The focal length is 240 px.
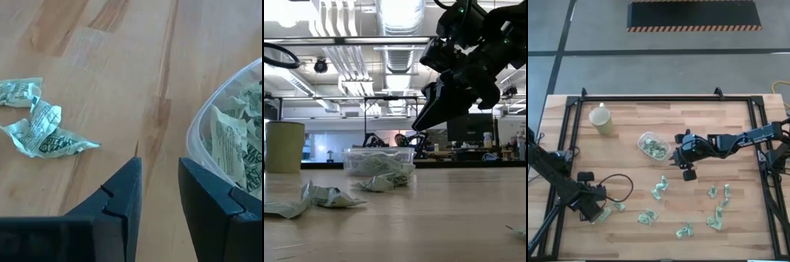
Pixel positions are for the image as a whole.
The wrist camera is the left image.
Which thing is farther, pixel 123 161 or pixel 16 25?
pixel 16 25

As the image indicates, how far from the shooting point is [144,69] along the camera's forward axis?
231 mm

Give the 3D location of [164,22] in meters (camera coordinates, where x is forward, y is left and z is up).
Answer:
(0.265, -0.038, 0.123)

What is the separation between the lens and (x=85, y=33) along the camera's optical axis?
0.242 m

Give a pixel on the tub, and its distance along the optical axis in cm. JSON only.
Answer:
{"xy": [202, 116], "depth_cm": 16.5}

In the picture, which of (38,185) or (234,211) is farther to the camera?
(38,185)

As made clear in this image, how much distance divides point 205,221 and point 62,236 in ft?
0.179

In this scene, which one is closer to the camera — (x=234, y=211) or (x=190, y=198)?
(x=234, y=211)

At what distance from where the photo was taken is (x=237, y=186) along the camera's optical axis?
167 millimetres

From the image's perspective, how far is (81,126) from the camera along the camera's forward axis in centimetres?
19.7

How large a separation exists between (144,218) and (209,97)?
0.128 meters

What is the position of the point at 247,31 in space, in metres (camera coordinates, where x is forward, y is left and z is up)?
(0.276, -0.140, 0.119)

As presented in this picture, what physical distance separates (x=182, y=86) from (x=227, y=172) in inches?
3.73

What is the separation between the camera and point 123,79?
0.732 feet

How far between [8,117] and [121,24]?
0.149m

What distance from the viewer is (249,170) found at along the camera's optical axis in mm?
174

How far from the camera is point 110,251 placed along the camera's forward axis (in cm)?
4.1

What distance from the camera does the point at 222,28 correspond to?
0.273 m
